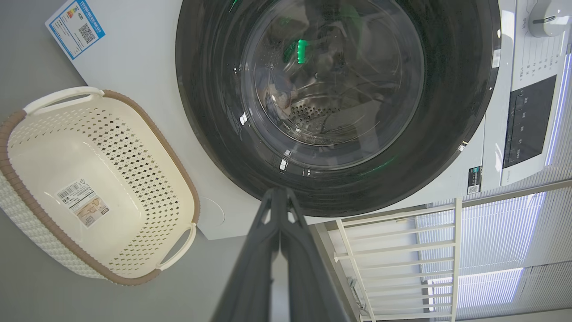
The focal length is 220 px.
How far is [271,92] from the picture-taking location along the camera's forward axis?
1.258 ft

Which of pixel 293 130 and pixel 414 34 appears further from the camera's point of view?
pixel 293 130

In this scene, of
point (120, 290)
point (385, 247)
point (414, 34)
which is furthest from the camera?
point (385, 247)

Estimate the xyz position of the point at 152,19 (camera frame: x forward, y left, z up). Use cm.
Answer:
(32.5, 20.5, 21.3)

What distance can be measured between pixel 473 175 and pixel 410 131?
16.2 cm

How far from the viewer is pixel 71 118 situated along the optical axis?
328mm

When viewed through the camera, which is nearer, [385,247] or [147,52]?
[147,52]

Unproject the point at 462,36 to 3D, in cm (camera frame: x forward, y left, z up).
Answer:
(26.2, -22.4, 15.4)

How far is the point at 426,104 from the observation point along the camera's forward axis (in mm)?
307

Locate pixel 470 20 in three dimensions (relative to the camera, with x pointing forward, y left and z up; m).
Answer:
(0.252, -0.227, 0.168)

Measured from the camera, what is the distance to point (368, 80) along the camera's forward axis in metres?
0.350

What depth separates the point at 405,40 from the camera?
0.986 feet

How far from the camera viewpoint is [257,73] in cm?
36.4

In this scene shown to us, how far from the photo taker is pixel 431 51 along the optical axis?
288 mm

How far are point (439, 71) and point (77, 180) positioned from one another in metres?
0.604

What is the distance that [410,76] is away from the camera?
12.65 inches

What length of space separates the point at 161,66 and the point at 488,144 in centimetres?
55.6

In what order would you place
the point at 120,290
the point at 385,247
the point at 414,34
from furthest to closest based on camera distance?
the point at 385,247 → the point at 120,290 → the point at 414,34

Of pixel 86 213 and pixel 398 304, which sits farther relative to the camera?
pixel 398 304

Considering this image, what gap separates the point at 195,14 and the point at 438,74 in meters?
0.338

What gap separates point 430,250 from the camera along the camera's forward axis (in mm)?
1450

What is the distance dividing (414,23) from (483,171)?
11.00 inches

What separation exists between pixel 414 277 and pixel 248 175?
5.650ft
